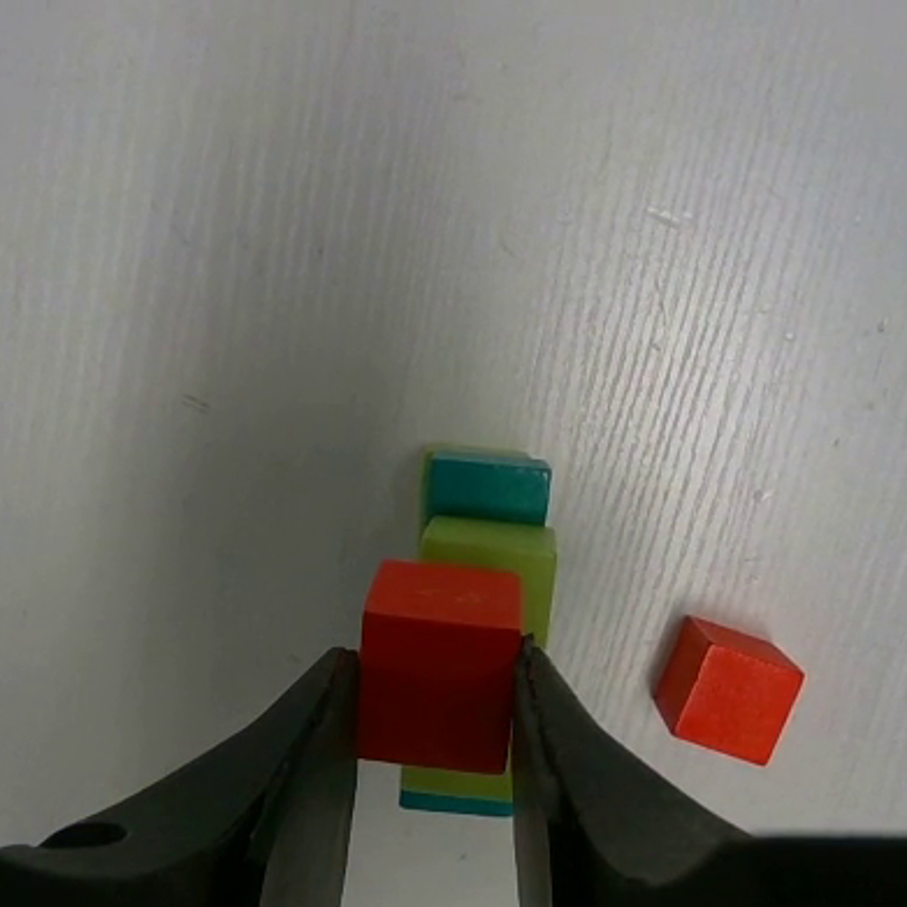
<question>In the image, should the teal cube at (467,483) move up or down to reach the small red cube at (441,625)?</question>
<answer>Down.</answer>
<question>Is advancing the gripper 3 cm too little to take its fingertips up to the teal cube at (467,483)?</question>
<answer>Yes.</answer>
